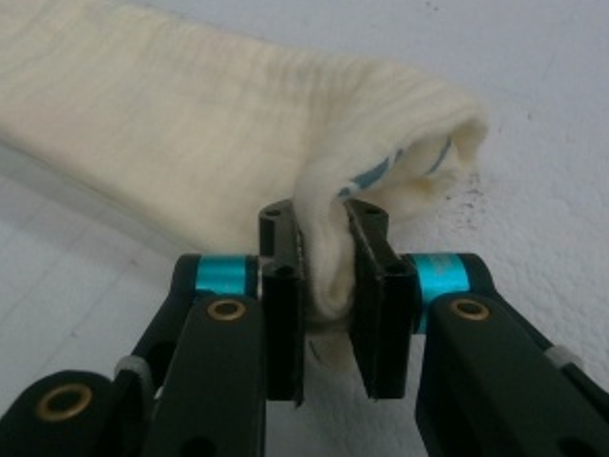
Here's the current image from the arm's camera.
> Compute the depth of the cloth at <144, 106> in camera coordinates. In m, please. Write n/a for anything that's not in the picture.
0.130 m
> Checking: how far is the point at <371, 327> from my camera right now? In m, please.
0.077 m
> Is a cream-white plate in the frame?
no
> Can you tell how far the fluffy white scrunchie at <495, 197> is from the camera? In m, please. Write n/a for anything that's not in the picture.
n/a
